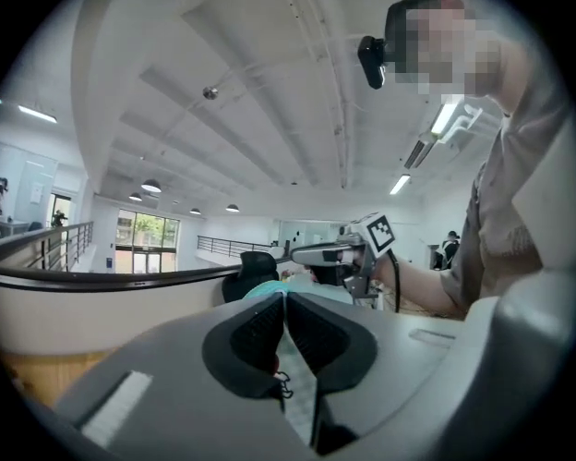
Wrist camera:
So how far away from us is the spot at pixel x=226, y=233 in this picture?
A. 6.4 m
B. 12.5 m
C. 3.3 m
A

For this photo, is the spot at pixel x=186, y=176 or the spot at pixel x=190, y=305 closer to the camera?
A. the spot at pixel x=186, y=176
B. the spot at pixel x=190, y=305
B

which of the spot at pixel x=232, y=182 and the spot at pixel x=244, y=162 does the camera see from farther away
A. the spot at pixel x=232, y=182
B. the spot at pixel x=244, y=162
A

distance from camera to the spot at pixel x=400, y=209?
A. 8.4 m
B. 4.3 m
B

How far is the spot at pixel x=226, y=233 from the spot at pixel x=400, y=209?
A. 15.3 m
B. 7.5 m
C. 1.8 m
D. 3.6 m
B

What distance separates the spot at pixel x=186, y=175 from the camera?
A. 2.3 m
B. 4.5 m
B

